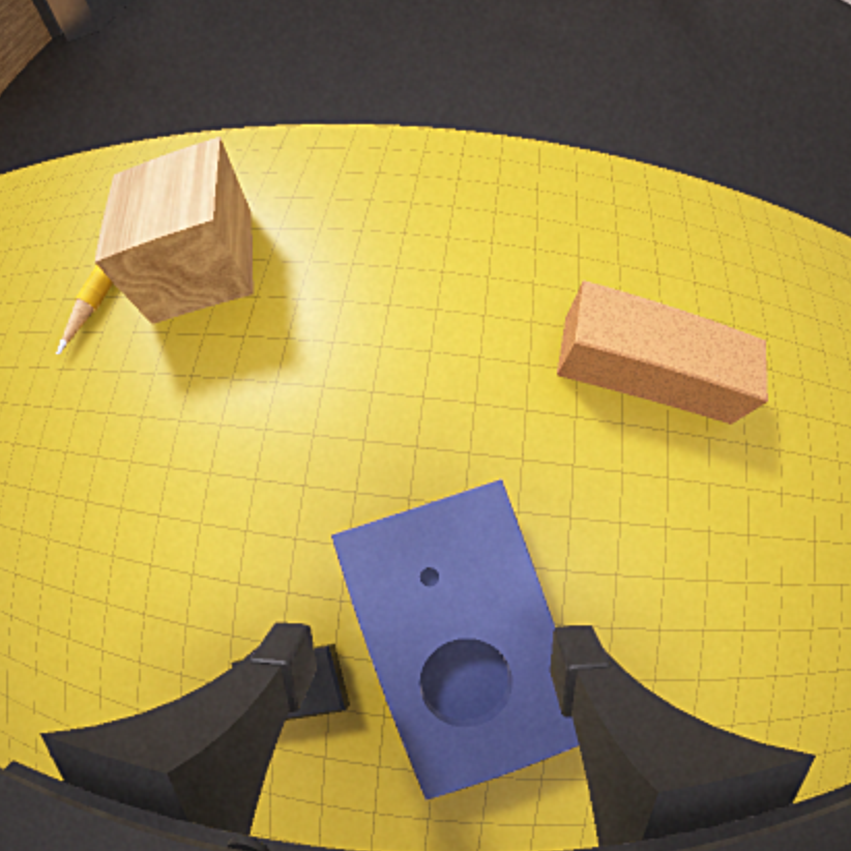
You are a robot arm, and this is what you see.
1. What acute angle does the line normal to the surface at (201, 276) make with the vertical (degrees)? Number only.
90
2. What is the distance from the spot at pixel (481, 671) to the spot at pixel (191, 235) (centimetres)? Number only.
16.8
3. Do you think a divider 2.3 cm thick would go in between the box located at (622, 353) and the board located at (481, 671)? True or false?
true
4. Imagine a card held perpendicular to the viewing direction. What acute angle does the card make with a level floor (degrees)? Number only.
19
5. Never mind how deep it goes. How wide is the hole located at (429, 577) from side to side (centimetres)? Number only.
0.5
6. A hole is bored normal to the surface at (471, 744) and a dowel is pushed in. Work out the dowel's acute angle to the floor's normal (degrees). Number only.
0
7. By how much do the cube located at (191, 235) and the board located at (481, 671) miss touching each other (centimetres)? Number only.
10.5
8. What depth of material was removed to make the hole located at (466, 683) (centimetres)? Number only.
0.9
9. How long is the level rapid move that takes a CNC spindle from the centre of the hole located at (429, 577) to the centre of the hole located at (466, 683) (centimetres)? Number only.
3.2
